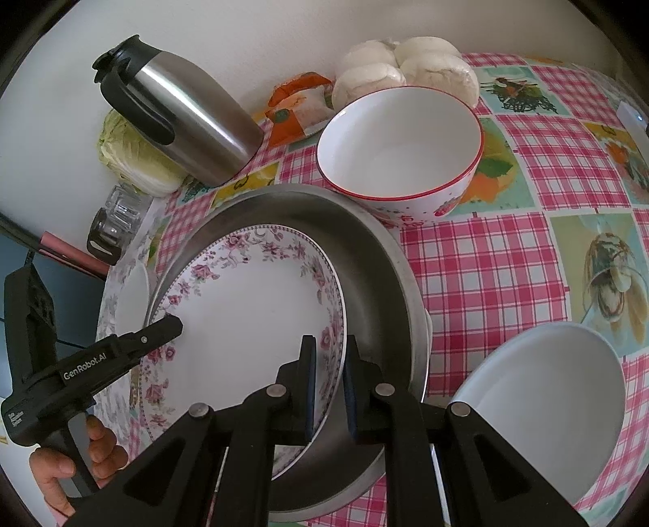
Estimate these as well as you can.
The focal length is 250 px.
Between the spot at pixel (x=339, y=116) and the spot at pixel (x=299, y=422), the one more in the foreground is the spot at pixel (x=299, y=422).
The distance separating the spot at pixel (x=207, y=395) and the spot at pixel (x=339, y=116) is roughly 241 mm.
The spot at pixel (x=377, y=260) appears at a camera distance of 127 mm.
